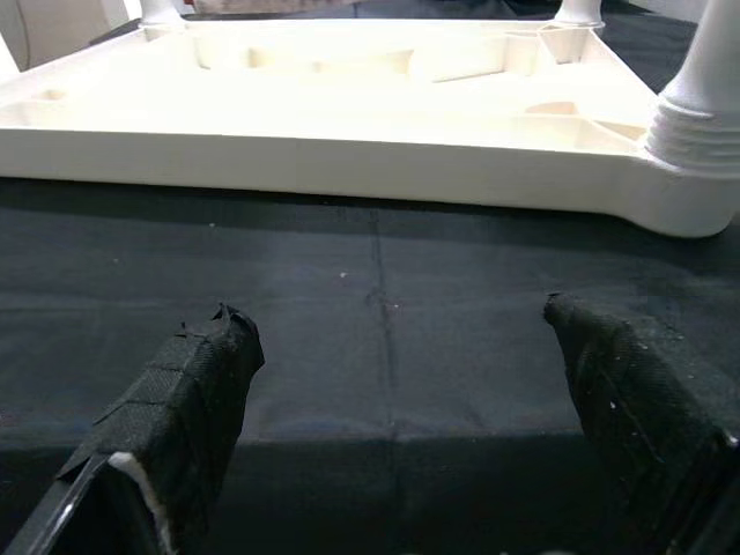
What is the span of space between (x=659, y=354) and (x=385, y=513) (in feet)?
0.385

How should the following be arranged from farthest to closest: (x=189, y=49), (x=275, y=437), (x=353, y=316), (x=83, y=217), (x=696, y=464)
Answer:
(x=189, y=49), (x=83, y=217), (x=353, y=316), (x=275, y=437), (x=696, y=464)

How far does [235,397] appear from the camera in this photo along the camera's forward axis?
3.44 inches

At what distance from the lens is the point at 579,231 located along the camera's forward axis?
9.57 inches

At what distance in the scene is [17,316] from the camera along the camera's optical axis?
0.204 meters

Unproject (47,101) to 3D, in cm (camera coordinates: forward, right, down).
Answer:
(30.8, -21.0, -11.4)

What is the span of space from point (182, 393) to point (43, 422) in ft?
0.425

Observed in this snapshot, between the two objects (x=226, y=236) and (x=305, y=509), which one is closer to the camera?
(x=305, y=509)

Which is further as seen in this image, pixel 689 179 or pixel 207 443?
pixel 689 179

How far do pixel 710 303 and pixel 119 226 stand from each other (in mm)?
288

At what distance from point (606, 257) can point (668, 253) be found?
3.1cm

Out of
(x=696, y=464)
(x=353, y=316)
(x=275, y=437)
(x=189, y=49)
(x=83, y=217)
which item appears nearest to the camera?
(x=696, y=464)

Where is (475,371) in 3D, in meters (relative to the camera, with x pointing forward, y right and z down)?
(0.176, 0.038, 0.035)

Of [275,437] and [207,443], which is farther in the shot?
[275,437]

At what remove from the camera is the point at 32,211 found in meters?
0.270

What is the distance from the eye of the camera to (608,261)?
223 mm

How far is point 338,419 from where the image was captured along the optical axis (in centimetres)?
16.1

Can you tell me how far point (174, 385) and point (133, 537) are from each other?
0.78 inches

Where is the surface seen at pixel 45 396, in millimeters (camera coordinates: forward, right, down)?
(170, -117, 43)

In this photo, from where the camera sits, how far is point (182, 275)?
22.3 cm

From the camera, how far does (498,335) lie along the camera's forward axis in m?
0.189

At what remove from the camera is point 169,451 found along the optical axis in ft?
0.211

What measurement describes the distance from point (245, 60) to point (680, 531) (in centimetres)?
48.7
